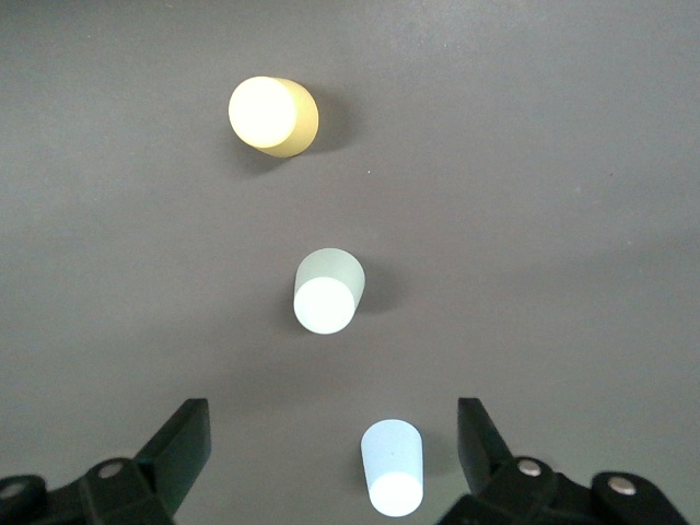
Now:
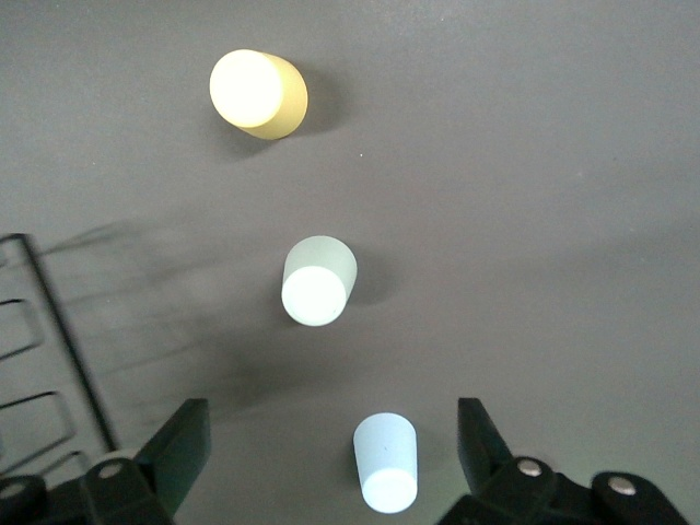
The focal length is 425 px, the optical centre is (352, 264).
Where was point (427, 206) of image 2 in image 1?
[431, 220]
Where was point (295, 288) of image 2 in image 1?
[306, 298]
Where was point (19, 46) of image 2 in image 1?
[53, 73]
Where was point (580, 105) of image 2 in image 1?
[577, 124]
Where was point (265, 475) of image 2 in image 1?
[275, 479]
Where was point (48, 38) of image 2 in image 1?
[79, 66]
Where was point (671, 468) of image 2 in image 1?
[673, 476]
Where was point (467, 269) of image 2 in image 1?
[470, 280]
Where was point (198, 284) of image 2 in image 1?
[213, 294]
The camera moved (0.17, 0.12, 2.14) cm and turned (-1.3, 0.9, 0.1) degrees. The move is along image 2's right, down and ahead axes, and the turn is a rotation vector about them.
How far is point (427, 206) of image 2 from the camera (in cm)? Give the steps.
Match in image 1: (431, 220)
Lens distortion: small
Without the rotation = (431, 220) rotated by (1.3, -0.9, -0.1) degrees = (424, 210)
Parallax in y = 210 - 206 = 4 px, too small to triangulate
Estimated depth ≈ 43.4 cm
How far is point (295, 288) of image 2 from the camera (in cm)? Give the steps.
Match in image 1: (306, 298)
Lens distortion: small
Without the rotation = (306, 298) rotated by (1.3, -0.9, -0.1) degrees = (299, 288)
Parallax in x = 299 - 295 = 4 px, too small to triangulate
Estimated depth ≈ 37.1 cm
